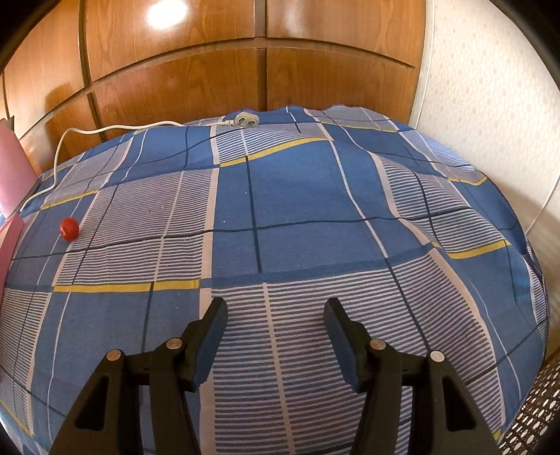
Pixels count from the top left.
point <149, 370> or point <283, 379> farther away	point <283, 379>
distance camera to point <393, 85> (m)	0.346
depth at point <364, 372> (m)	0.061
estimated depth of point <110, 169> (m)	0.247
point <244, 97> camera distance (m)	0.358
estimated depth of point <279, 217> (m)	0.173
point <279, 217> → point <364, 372> length (m)	0.133
point <283, 379> distance from point <110, 169> (m)	0.354
